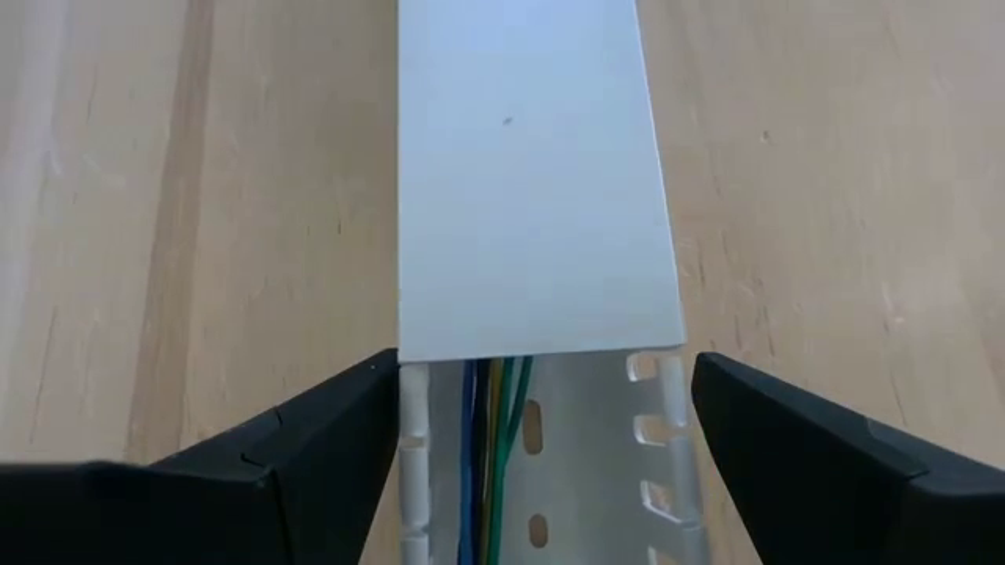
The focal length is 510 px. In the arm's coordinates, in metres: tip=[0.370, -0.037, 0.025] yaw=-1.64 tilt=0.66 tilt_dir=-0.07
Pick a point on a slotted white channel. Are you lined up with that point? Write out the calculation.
Slotted white channel: at (628, 503)
Where the gripper would land, going straight down: (553, 375)
Error right in the picture ≈ 0.020 m
Error up in the picture ≈ -0.028 m
Picture right, in the arm's axes = (cos(yaw), sin(yaw)) = (cos(-1.64), sin(-1.64)) = (-0.069, -0.998)
Picture up, in the arm's axes = (-sin(yaw), cos(yaw)) = (0.998, -0.069)
Move = error right * picture right + error up * picture up = 0.020 * (-0.069, -0.998) + (-0.028) * (0.998, -0.069) = (-0.029, -0.018) m
Target = tip + move = (0.370, -0.037) + (-0.029, -0.018) = (0.341, -0.055) m
Length of the move = sqrt((-0.029)^2 + (-0.018)^2) = 0.034 m
Lined up (within 0.02 m)? 0.034 >= 0.02, so no
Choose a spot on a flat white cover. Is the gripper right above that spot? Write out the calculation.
Flat white cover: at (526, 174)
Where the gripper would land, going straight down: (553, 375)
Error right in the picture ≈ -0.005 m
Error up in the picture ≈ 0.035 m
Picture right, in the arm's axes = (cos(yaw), sin(yaw)) = (cos(-1.64), sin(-1.64)) = (-0.069, -0.998)
Picture up, in the arm's axes = (-sin(yaw), cos(yaw)) = (0.998, -0.069)
Move = error right * picture right + error up * picture up = -0.005 * (-0.069, -0.998) + 0.035 * (0.998, -0.069) = (0.035, 0.003) m
Target = tip + move = (0.370, -0.037) + (0.035, 0.003) = (0.405, -0.034) m
Length of the move = sqrt(0.035^2 + 0.003^2) = 0.035 m
Lined up (within 0.02 m)? 0.035 >= 0.02, so no
